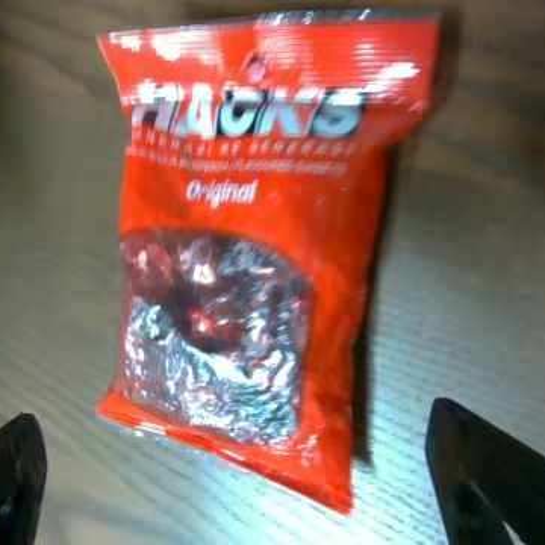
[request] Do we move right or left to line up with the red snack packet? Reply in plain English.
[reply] Relative to the gripper, the red snack packet is on the right.
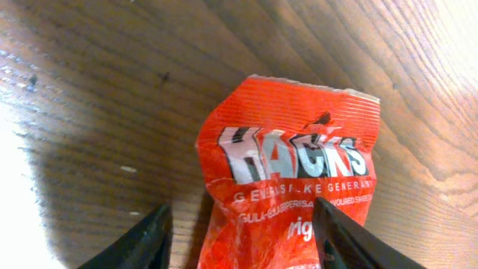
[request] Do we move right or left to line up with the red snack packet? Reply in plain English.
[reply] Relative to the gripper, the red snack packet is on the right.
